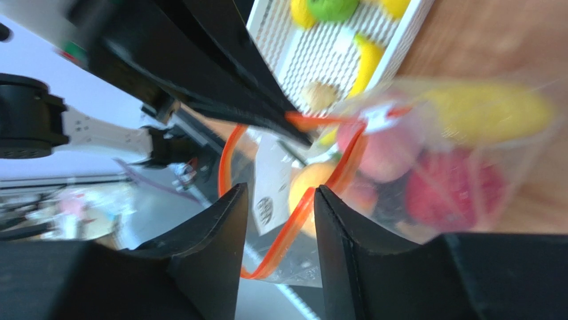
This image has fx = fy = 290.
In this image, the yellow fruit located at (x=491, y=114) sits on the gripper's right.
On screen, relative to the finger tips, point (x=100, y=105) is higher.
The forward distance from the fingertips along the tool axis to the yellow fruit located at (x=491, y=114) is 6 inches.
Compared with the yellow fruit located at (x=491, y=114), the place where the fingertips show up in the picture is lower.
